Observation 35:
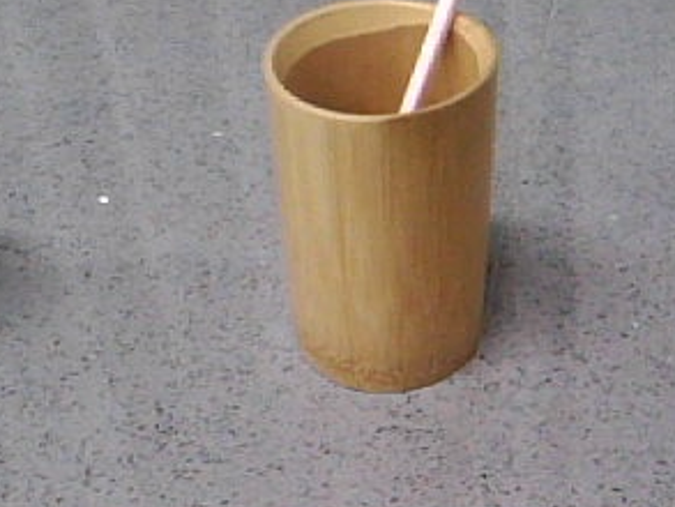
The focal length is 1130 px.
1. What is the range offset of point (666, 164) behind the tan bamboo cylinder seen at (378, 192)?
18.1 centimeters
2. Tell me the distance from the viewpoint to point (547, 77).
62.5 centimeters
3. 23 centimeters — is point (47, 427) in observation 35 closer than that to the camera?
no
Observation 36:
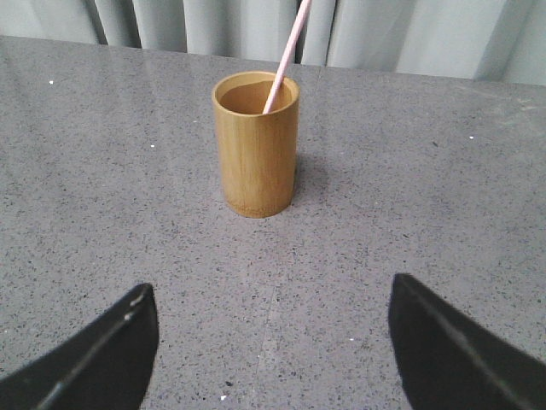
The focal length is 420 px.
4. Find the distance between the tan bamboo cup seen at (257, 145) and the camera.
37.6 centimeters
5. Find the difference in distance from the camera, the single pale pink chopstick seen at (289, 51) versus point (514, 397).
33.7 centimeters
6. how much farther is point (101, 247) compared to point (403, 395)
9.9 centimeters
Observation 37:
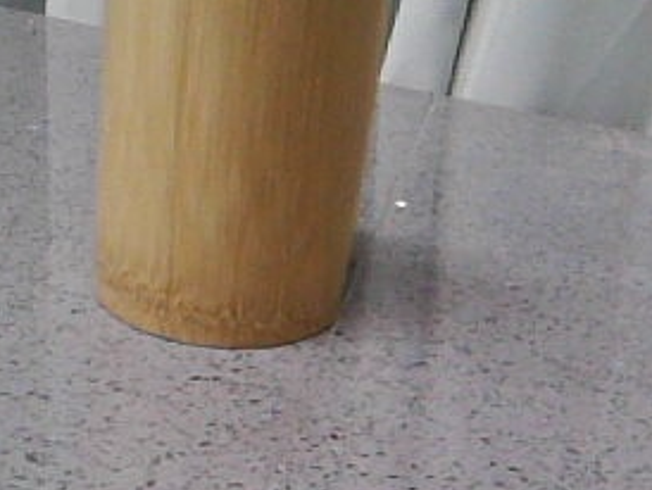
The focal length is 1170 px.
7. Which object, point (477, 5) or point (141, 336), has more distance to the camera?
point (477, 5)
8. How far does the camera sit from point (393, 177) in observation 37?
52.1 centimeters
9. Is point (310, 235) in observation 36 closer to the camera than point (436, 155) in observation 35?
no
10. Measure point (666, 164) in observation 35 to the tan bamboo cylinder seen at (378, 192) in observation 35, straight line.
23.6 centimeters
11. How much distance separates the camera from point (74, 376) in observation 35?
46.2 centimeters
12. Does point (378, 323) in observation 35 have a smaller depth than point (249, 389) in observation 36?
no
